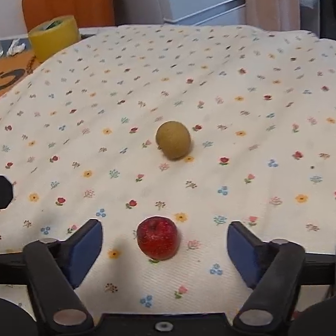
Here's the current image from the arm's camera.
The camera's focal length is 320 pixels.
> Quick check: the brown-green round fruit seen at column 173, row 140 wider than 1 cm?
yes
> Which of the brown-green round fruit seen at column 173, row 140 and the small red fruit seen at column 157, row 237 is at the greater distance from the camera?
the brown-green round fruit
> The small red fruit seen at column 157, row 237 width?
2.4 cm
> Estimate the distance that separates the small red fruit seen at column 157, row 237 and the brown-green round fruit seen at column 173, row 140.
7.9 cm
